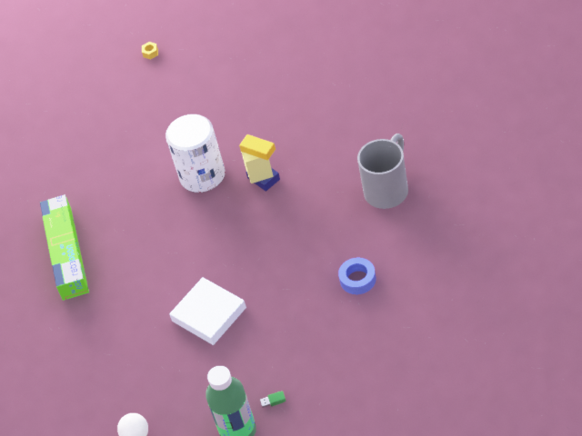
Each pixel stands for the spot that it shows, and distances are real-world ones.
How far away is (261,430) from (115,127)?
649 mm

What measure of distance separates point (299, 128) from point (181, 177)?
21.4cm

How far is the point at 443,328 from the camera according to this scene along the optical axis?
2147mm

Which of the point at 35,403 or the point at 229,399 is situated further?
the point at 35,403

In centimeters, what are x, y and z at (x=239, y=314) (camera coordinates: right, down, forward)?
(-7.6, 14.3, 221.4)

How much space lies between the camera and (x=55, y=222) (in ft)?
7.651

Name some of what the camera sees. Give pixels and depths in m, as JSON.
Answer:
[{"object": "block", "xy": [257, 147], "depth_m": 2.300}, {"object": "plug", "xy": [273, 399], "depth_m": 2.106}]

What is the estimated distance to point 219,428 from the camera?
6.736ft

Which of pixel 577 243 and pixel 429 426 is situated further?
pixel 577 243

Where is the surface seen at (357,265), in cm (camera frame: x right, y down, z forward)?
(9.9, 7.1, 222.2)

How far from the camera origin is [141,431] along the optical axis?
207.9cm

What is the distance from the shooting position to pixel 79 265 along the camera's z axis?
2.271 meters

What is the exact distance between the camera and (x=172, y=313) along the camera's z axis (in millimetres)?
2210

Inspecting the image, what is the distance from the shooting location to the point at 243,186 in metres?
2.368

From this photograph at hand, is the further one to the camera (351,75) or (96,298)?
(351,75)

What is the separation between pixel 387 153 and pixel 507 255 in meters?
0.246

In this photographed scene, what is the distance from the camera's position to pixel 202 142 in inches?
90.23

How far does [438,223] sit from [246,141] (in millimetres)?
321
